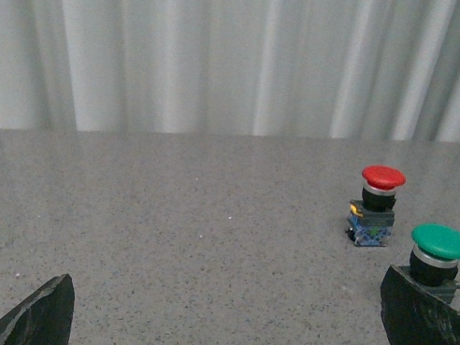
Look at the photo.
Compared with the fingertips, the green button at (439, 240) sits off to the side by 17.0 centimetres to the right.
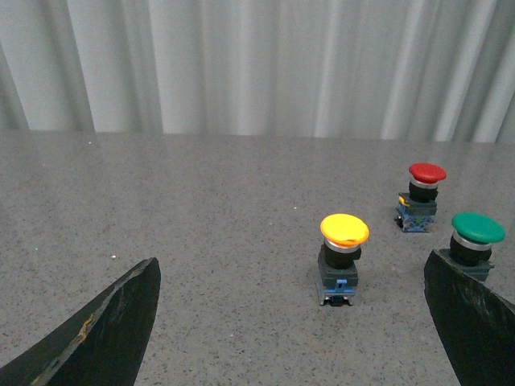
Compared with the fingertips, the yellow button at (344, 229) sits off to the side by 6.2 centimetres to the right.
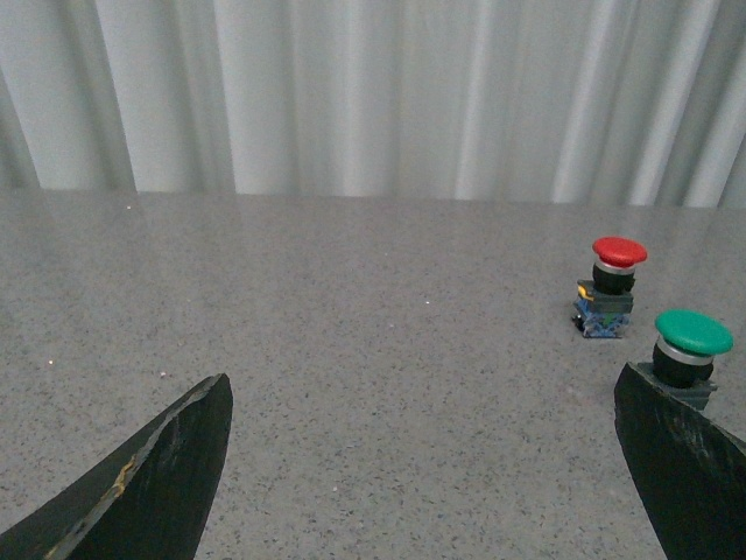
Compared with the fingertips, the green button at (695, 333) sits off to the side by 17.2 centimetres to the right.
